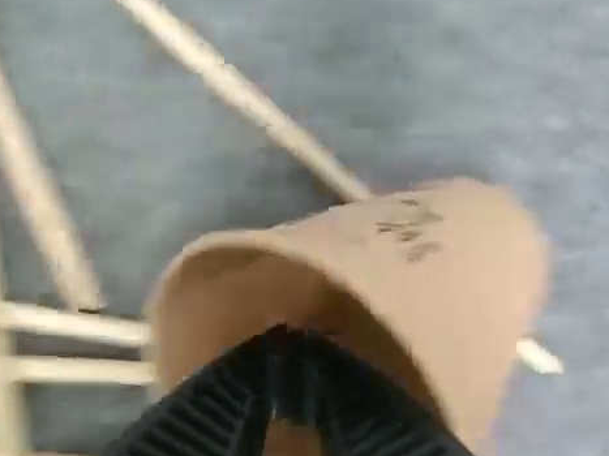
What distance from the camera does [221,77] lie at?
17.6 centimetres

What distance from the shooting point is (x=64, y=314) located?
0.512 feet

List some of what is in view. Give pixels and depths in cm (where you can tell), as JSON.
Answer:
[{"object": "loose chopstick", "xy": [239, 89], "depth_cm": 17.8}, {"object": "held cup", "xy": [433, 276]}]

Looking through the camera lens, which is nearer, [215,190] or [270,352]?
[270,352]

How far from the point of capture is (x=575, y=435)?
0.22 meters

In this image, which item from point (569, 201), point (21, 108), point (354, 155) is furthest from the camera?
point (569, 201)

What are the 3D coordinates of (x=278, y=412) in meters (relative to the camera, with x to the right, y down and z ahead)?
(-0.005, 0.037, 0.118)

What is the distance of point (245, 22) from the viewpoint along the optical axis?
181 mm

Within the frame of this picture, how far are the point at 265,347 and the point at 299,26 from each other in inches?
4.34

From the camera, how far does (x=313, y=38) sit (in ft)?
0.62

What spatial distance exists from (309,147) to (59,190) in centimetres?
7.3

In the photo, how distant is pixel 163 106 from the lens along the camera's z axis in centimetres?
17.0

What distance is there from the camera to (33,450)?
0.15 meters

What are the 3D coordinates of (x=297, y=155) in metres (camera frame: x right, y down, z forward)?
(-0.002, -0.023, 0.185)

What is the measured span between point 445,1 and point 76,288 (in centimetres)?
15.4

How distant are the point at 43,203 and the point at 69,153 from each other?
0.051 ft

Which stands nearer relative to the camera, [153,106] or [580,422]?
[153,106]

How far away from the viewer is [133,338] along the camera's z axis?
6.36 inches
